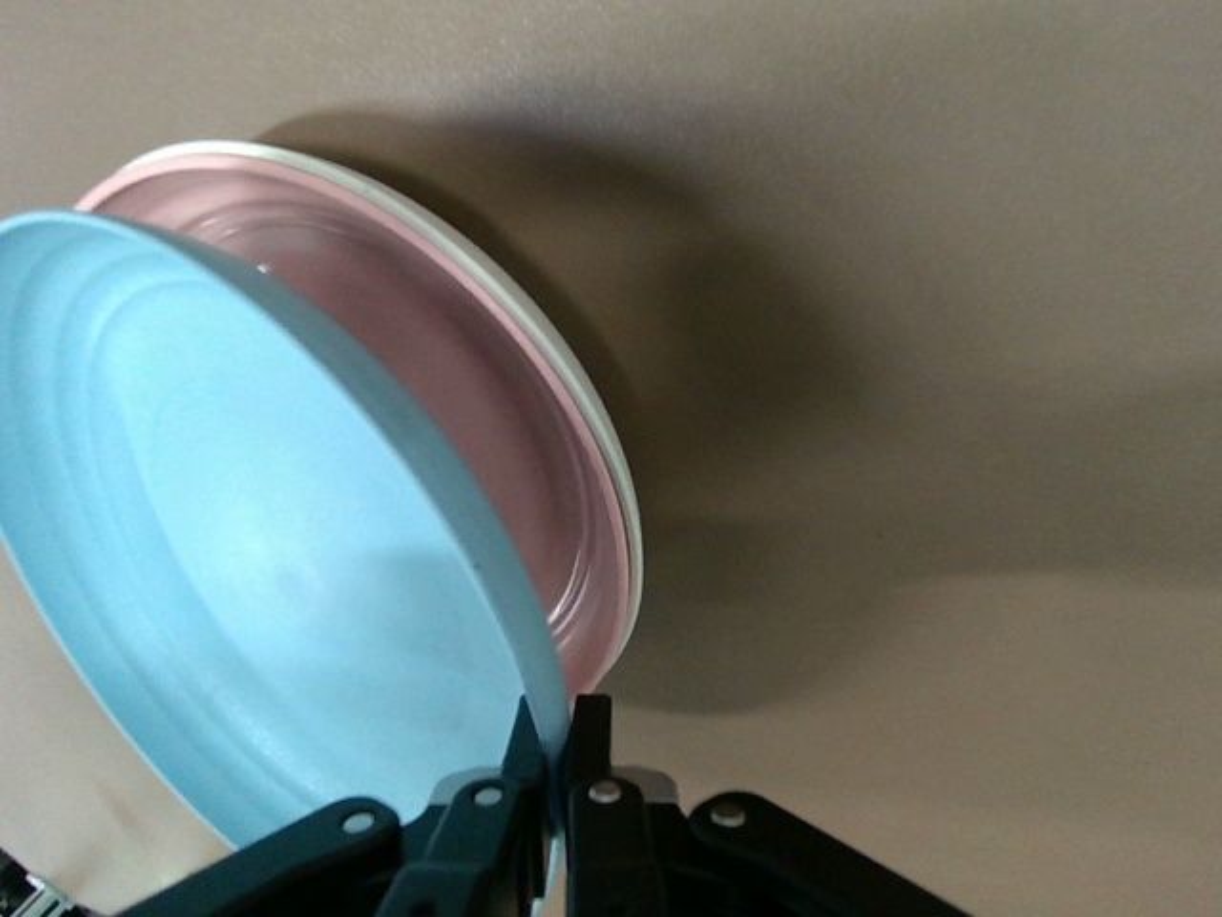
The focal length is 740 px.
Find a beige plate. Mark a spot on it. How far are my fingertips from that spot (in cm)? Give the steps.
Where the fingertips would meet: pixel (567, 730), depth: about 16.4 cm
Beige plate: pixel (568, 365), depth: about 15.6 cm
Forward = object depth - fingertip depth = 15.6 - 16.4 = -0.8 cm
Right of the fingertips: about 0.1 cm
Down from the fingertips: about -8.0 cm
Total distance = sqrt(forward^2 + right^2 + down^2) = sqrt((-0.8)^2 + 0.1^2 + (-8.0)^2) = 8.0 cm
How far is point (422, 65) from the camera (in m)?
0.164
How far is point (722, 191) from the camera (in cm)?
15.3
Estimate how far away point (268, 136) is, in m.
0.188
